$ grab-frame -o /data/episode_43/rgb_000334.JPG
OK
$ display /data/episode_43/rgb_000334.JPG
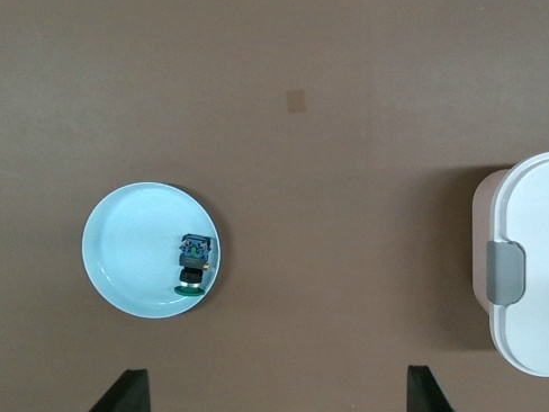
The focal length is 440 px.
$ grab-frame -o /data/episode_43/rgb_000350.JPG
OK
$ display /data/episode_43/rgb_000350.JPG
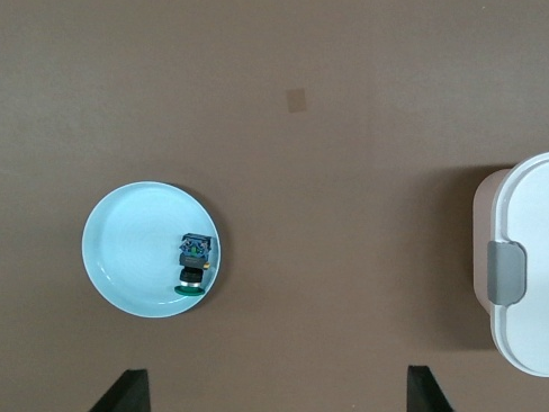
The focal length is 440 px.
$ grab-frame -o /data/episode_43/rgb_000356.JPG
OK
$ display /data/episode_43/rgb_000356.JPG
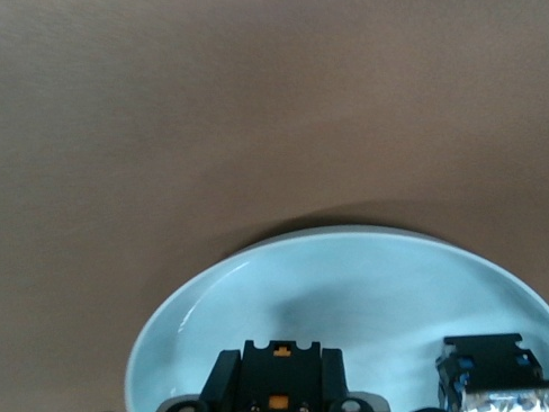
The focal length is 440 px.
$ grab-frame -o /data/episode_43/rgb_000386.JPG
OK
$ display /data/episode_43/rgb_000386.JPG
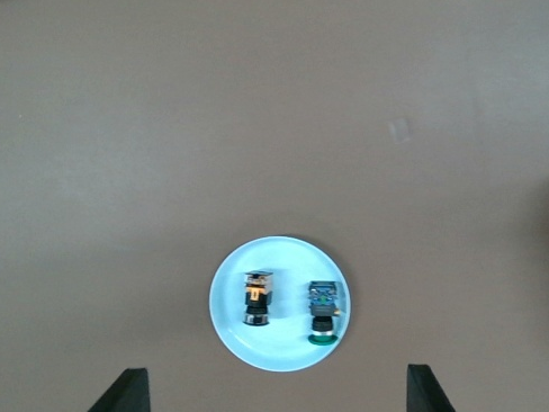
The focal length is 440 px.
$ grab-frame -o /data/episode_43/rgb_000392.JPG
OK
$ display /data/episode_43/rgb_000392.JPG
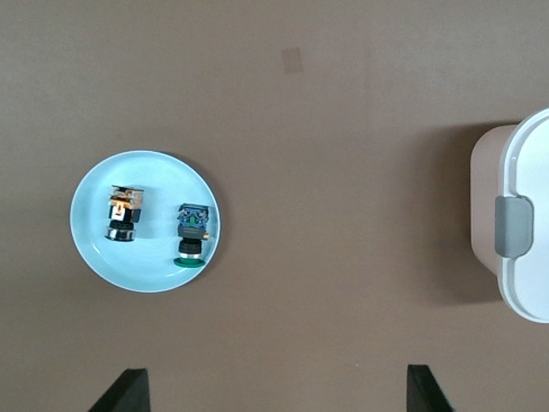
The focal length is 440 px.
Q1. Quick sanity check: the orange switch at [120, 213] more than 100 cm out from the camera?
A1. no

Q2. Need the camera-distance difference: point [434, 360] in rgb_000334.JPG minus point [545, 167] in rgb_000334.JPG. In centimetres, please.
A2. 19.0 cm more distance.

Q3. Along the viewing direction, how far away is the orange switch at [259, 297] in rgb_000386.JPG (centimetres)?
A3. It's 55.8 cm away.

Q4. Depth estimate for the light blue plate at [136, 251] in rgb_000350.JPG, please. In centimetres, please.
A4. 60.9 cm from the camera.

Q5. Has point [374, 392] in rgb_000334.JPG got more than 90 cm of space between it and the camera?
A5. no

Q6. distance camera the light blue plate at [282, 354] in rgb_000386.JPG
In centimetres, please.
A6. Somewhere near 59.2 cm.

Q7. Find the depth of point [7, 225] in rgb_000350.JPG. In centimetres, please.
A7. About 62.4 cm.

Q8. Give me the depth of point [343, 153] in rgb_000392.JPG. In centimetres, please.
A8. Point [343, 153] in rgb_000392.JPG sits about 56.7 cm away.

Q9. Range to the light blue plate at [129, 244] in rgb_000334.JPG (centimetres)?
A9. Close to 61.0 cm.

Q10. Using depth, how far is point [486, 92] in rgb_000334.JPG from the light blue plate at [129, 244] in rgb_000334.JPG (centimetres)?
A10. The distance is about 51.5 cm.

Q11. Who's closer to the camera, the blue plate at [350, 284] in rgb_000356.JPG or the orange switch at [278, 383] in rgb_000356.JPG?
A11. the orange switch

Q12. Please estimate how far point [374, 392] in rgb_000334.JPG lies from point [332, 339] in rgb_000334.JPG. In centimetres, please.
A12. Best guess: 9.9 cm.

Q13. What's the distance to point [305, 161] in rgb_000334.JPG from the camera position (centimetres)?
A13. Close to 57.6 cm.

